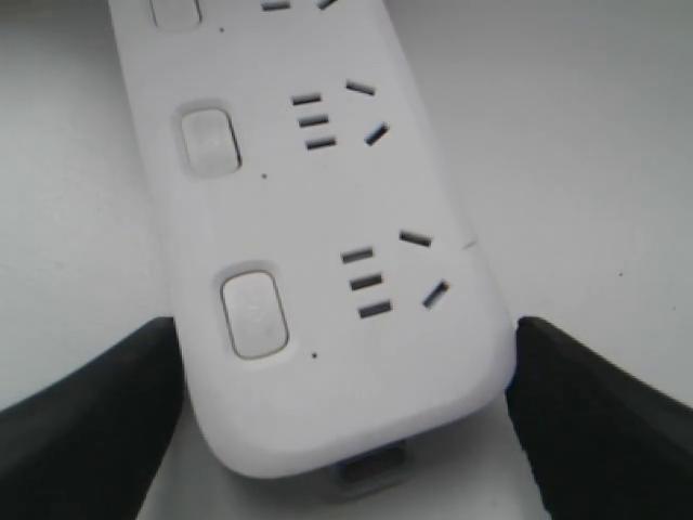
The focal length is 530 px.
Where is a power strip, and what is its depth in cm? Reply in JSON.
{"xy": [344, 327], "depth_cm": 9.9}
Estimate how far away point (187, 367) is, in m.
0.098
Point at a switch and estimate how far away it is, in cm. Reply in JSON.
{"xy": [251, 297], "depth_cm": 9.9}
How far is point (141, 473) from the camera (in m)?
0.099
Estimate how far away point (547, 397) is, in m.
0.103
